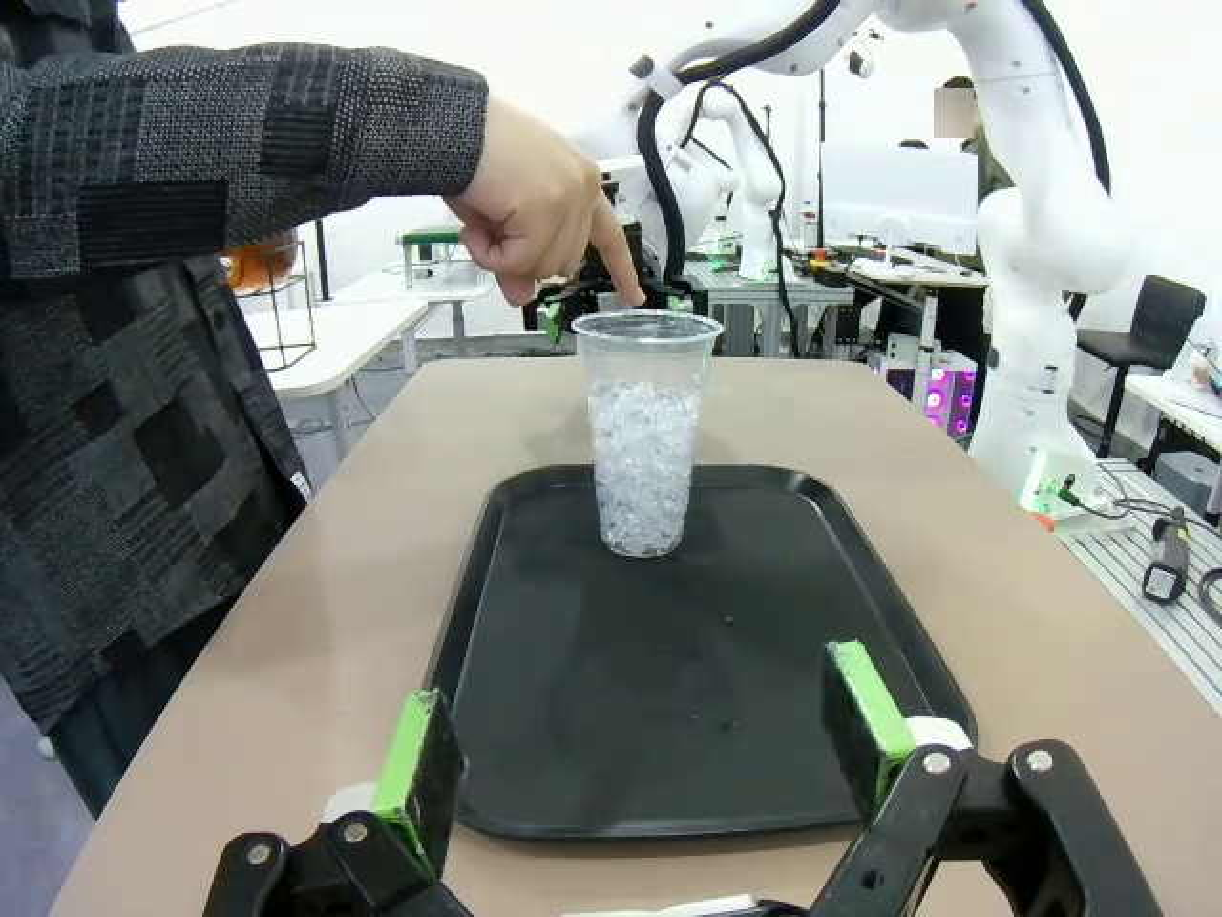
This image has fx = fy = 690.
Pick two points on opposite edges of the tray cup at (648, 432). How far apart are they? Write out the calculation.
Real size ≈ 16.1 cm
Endpoints: (648, 310), (648, 556)
Apparent size = 556 − 310 = 246 px
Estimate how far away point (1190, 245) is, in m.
2.090
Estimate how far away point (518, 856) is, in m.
0.250
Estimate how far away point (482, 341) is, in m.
3.714
